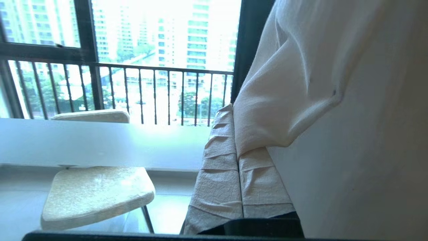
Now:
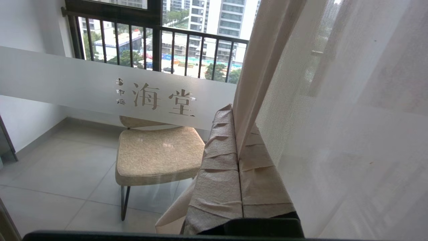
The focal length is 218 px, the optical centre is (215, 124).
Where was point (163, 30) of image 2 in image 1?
[101, 66]
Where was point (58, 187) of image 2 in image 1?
out of view
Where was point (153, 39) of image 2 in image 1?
[91, 75]
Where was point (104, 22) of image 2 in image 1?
[37, 63]
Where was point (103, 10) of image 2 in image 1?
[35, 52]
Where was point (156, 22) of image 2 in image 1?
[92, 59]
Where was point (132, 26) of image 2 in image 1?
[68, 65]
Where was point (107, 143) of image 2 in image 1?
[49, 187]
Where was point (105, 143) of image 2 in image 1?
[47, 187]
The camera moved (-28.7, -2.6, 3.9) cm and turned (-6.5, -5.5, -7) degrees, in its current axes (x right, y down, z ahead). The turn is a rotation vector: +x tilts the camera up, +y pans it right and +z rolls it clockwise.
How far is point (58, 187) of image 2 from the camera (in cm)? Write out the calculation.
Match in image 1: out of view, so can't triangulate
Estimated depth ≈ 154.8 cm
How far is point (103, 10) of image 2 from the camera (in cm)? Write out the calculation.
Match in image 1: (35, 52)
Lens distortion: small
Corrected for the turn = (35, 52) rotated by (6.5, 5.5, 7) degrees = (71, 9)
Shift in x = 71 − 103 = -32 px
Pixels from centre = 71 − 215 = -144 px
Depth = (focal length × move right − pixels from centre × move ahead) ÷ shift = (218 × (-28.7) − (-144) × 3.9) ÷ (-32) = (-6256.6 − (-561.6)) ÷ (-32) = -5695 ÷ (-32) = 178.0 cm
